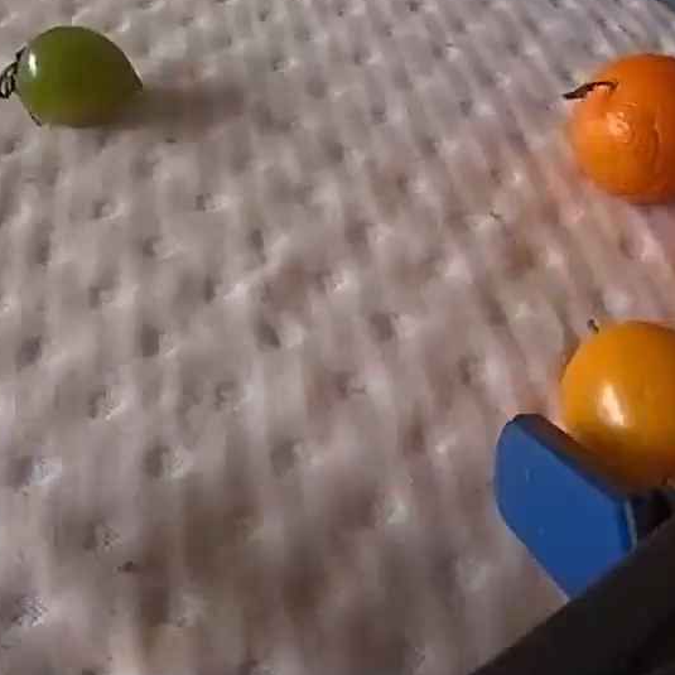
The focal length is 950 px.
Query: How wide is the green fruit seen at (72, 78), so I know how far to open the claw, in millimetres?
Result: Somewhere near 31 mm.
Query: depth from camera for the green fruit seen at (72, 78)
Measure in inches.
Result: 9.7 in from the camera.
